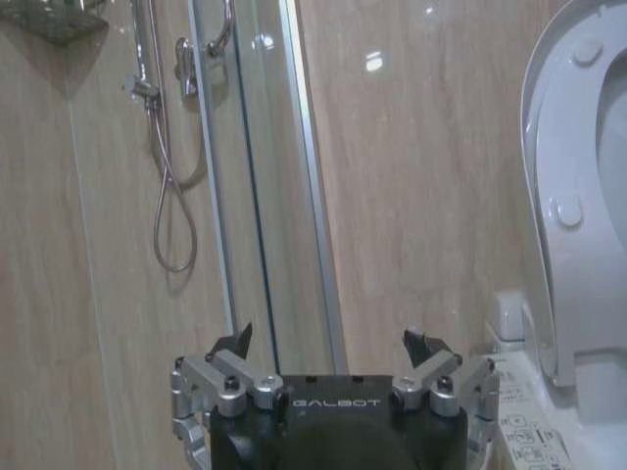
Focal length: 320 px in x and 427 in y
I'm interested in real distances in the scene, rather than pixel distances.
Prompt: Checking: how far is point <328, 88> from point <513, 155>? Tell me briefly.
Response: Straight-line distance, point <328, 88> to point <513, 155>: 503 millimeters.

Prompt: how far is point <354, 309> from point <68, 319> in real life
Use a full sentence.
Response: The direct distance between point <68, 319> and point <354, 309> works out to 908 millimeters.

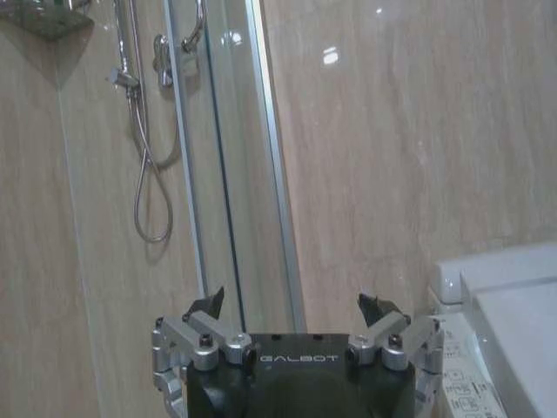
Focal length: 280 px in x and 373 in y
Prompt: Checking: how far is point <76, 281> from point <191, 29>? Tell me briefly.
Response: Straight-line distance, point <76, 281> to point <191, 29>: 927 millimeters.

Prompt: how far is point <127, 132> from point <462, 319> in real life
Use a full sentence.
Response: The direct distance between point <462, 319> and point <127, 132> works out to 1094 millimeters.

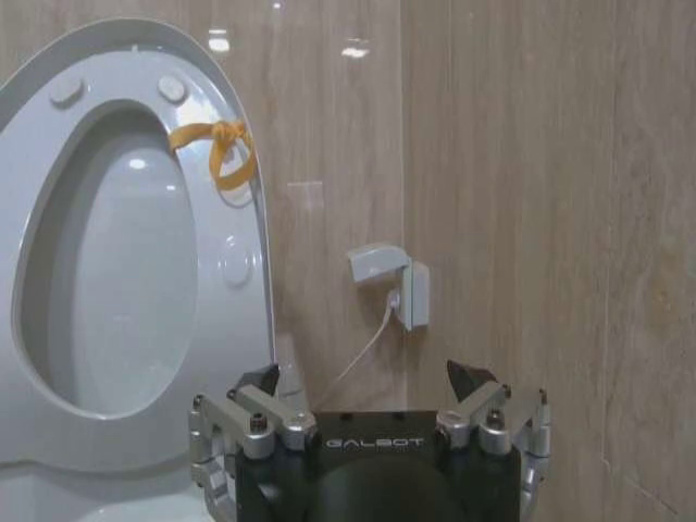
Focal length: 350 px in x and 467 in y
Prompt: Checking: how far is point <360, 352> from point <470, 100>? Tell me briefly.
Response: Straight-line distance, point <360, 352> to point <470, 100>: 417 millimeters.

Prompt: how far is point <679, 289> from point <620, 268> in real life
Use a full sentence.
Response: The direct distance between point <620, 268> and point <679, 289> works out to 46 millimeters.

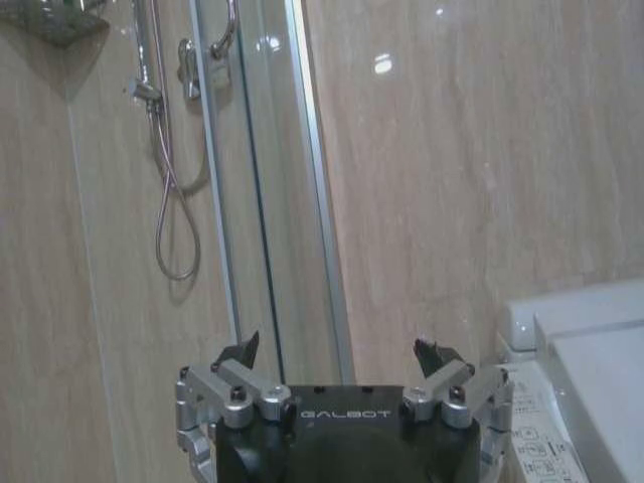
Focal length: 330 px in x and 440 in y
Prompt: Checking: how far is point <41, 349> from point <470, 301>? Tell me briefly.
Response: Straight-line distance, point <41, 349> to point <470, 301>: 1193 millimeters.

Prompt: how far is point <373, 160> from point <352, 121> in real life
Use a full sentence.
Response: The direct distance between point <352, 121> and point <373, 160> works out to 104 millimeters.

